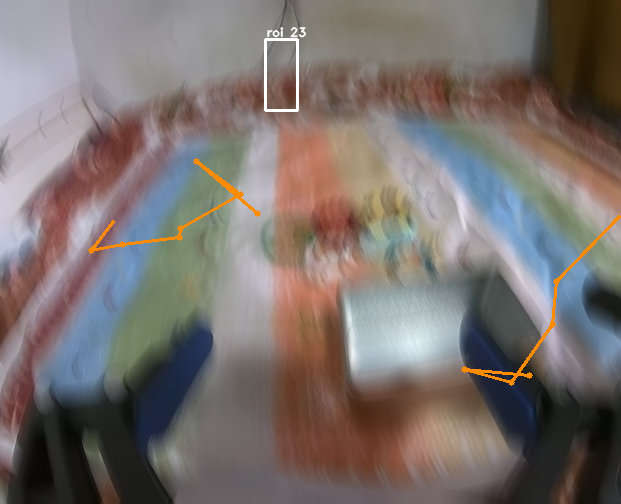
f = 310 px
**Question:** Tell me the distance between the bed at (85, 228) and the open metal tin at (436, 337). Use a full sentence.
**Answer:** The bed at (85, 228) and the open metal tin at (436, 337) are 623 mm apart.

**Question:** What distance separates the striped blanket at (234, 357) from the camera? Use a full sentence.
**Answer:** In camera coordinates, the striped blanket at (234, 357) has a depth of 261 mm.

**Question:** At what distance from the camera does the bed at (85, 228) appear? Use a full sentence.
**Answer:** From the lens, the bed at (85, 228) is about 486 mm away.

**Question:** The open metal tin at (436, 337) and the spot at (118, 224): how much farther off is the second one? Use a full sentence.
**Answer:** Behind the open metal tin at (436, 337), at a greater camera distance, sits the spot at (118, 224), by 239 mm.

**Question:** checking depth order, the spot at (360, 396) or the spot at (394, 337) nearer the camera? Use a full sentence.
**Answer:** Of the spot at (360, 396) and the spot at (394, 337), the camera is closer to the spot at (360, 396).

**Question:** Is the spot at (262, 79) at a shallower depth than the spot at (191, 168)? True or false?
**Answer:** False.

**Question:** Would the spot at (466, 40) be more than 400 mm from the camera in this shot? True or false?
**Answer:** True.

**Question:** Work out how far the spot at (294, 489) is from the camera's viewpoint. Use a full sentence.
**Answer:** From where the picture was taken, the spot at (294, 489) is about 162 mm away.

